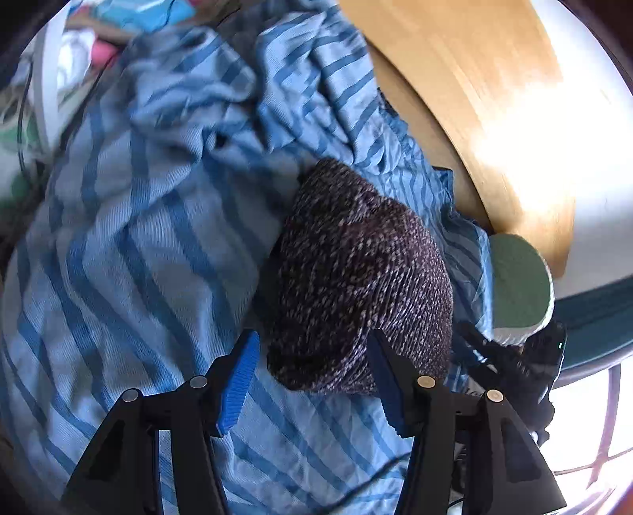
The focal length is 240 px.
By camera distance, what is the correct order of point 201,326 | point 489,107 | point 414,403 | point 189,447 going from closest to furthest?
point 189,447, point 414,403, point 201,326, point 489,107

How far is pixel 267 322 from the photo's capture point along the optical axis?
0.567ft

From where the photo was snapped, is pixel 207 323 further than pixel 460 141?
No

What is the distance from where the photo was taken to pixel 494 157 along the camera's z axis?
0.408 m

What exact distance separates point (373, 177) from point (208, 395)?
0.328 meters

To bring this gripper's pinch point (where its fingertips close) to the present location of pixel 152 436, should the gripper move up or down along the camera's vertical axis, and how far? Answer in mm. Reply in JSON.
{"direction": "down", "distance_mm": 20}

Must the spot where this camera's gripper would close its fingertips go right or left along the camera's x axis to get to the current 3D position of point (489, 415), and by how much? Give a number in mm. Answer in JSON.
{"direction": "right", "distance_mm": 55}

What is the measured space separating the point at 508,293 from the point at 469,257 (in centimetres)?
28.2

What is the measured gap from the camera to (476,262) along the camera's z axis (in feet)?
1.433

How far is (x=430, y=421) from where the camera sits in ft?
0.174

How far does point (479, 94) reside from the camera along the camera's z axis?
28.7 cm

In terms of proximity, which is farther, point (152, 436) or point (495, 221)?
point (495, 221)

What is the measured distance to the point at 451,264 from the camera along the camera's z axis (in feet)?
1.501

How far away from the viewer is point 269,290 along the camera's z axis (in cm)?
17.9

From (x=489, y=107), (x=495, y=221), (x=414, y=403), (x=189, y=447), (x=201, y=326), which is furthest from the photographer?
(x=495, y=221)

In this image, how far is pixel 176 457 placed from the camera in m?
0.039

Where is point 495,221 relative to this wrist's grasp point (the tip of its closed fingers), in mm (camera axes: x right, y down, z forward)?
(557, -176, 462)

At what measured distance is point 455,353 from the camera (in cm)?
28.1

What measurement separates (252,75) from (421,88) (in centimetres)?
33.5

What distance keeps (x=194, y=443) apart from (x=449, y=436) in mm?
67

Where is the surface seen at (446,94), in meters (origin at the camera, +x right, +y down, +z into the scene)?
(0.242, -0.317, 0.317)

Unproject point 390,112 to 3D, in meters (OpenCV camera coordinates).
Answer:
(0.137, -0.281, 0.363)

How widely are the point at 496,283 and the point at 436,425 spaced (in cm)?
73.6

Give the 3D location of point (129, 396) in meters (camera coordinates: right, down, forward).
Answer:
(-0.064, 0.045, 0.058)

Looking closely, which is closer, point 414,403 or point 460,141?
point 414,403

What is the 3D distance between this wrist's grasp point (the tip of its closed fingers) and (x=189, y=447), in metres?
0.093

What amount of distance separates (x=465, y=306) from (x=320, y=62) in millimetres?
501
